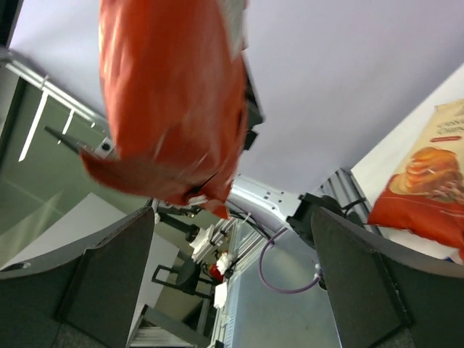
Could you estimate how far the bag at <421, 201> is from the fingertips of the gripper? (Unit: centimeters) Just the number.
40.1

